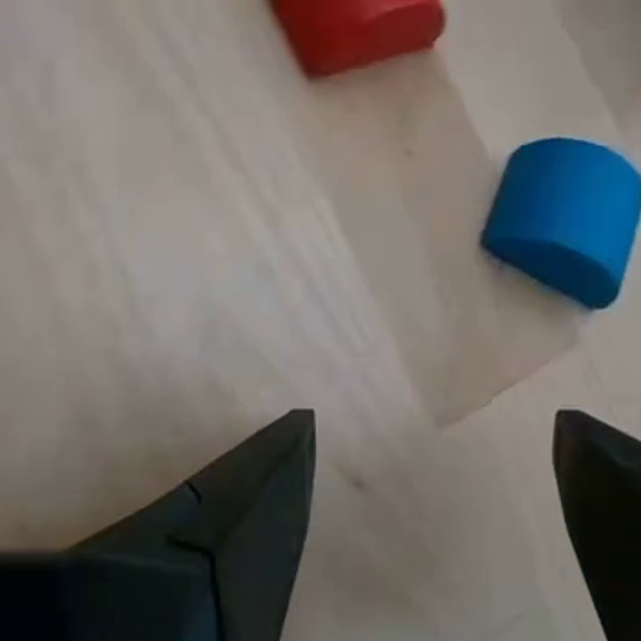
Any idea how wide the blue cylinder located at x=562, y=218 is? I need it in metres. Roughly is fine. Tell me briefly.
Probably around 0.04 meters.
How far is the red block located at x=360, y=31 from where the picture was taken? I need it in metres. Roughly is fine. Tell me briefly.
Around 0.13 meters.
